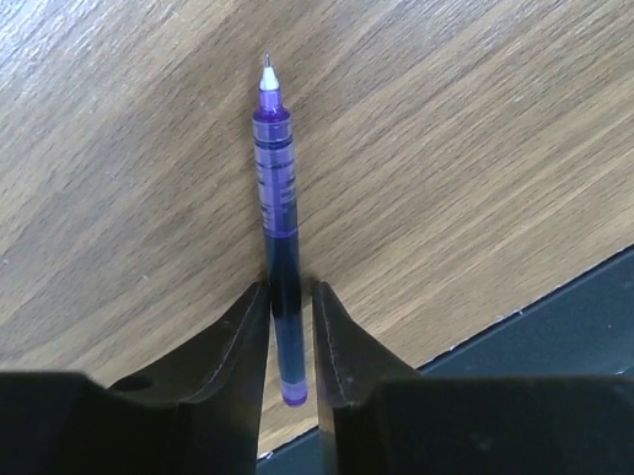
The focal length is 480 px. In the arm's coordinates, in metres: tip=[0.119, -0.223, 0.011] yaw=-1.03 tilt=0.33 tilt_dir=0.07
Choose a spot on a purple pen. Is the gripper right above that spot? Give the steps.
Purple pen: pixel (275, 158)
Going straight down, the gripper lands at: (289, 293)
Error right in the picture: about -0.003 m
Error up in the picture: about 0.047 m
Picture right, in the arm's axes = (cos(yaw), sin(yaw)) = (cos(-1.03), sin(-1.03)) = (0.515, -0.857)
Picture up, in the arm's axes = (-sin(yaw), cos(yaw)) = (0.857, 0.515)
Move = error right * picture right + error up * picture up = -0.003 * (0.515, -0.857) + 0.047 * (0.857, 0.515) = (0.039, 0.027) m
Goal = tip + move = (0.119, -0.223) + (0.039, 0.027) = (0.158, -0.196) m
Length of the move = sqrt(0.039^2 + 0.027^2) = 0.047 m
Lined up (within 0.02 m)? 0.047 >= 0.02, so no
